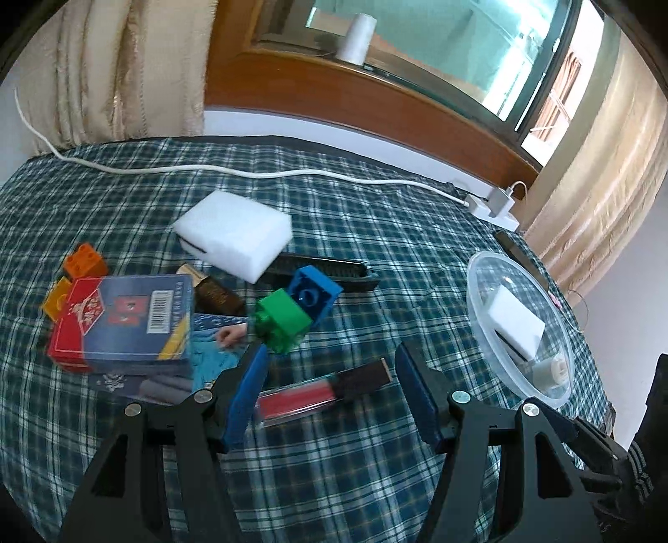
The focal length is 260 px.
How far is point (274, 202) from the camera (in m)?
0.271
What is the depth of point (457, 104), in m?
0.457
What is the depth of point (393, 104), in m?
0.380
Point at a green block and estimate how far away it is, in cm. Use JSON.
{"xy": [282, 323], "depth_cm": 15.1}
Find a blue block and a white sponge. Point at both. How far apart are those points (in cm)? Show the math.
Blue block: pixel (312, 289), depth ~ 17.7 cm
White sponge: pixel (233, 232), depth ~ 18.2 cm
Offset across the image ~ 7.4 cm
Depth offset = 18.2 - 17.7 = 0.5 cm
Total distance = sqrt(offset across the image**2 + depth offset**2) = sqrt(7.4**2 + 0.5**2) = 7.4 cm
